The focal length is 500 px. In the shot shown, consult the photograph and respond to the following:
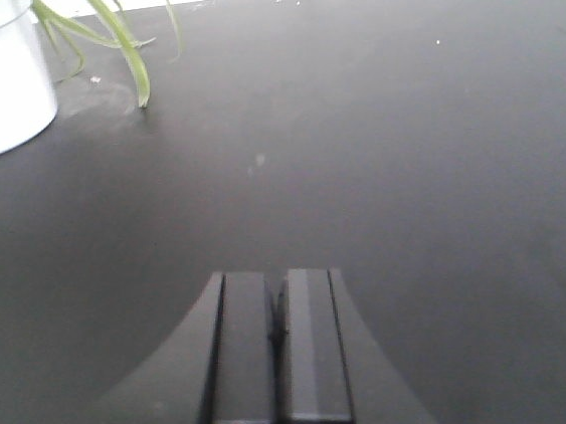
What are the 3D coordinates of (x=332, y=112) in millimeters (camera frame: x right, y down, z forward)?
(46, -93, 457)

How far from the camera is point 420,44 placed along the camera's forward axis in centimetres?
54.6

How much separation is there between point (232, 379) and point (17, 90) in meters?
0.458

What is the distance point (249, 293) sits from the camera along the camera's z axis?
10.9 cm

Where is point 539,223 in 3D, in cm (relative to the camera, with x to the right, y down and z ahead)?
(16.0, 0.7, 31.6)

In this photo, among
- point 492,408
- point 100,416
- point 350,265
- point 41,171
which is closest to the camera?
point 100,416

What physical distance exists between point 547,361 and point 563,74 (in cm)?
31.2

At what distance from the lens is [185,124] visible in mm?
476

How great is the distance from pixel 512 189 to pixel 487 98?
0.424 ft

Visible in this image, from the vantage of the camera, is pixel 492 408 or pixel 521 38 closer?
pixel 492 408

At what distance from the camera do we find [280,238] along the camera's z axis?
1.098 ft

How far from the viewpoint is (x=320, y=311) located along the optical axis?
0.336ft

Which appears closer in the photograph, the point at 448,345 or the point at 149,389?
the point at 149,389

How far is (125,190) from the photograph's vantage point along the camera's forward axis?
401mm

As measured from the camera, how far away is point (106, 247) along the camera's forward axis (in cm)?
35.0

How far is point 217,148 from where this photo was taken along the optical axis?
0.434 meters

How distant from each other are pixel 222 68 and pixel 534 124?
1.098ft

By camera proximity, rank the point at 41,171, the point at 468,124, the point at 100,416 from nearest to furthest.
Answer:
the point at 100,416, the point at 468,124, the point at 41,171

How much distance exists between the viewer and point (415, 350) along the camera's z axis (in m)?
0.259

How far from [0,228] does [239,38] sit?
38.4 centimetres

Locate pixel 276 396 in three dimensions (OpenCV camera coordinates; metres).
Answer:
(-0.001, 0.031, 0.085)

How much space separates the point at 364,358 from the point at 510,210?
0.275m

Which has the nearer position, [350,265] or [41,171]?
[350,265]
